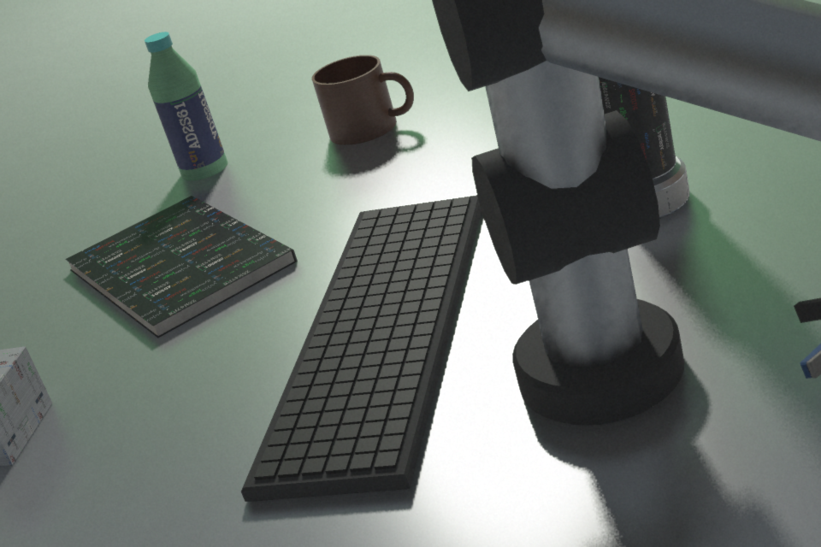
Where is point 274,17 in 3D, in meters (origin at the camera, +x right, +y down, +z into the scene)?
(-0.220, -0.415, 2.038)

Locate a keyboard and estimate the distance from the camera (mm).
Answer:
(370,357), 1046 mm

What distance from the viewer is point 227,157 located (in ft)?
5.12

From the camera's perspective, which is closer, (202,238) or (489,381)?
(489,381)

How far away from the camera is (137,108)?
5.953 ft

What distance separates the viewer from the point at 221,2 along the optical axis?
7.206 ft

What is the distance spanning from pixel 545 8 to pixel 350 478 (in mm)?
369

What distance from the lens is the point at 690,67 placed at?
0.73 meters

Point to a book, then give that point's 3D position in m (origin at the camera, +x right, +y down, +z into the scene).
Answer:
(180, 264), at (-0.237, -0.009, 1.296)

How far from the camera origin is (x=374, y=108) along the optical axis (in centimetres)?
148.1

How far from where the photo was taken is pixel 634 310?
3.030ft

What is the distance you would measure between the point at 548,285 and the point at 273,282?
41.6cm

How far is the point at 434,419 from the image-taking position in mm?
978

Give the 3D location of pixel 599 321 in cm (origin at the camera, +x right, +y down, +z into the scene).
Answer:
(13.6, 3.5, 90.5)

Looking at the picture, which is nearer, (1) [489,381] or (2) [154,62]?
(1) [489,381]

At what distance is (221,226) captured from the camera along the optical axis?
135.0 centimetres

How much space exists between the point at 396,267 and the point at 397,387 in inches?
7.61

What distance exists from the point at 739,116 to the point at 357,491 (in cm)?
38.7

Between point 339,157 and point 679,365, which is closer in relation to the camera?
point 679,365
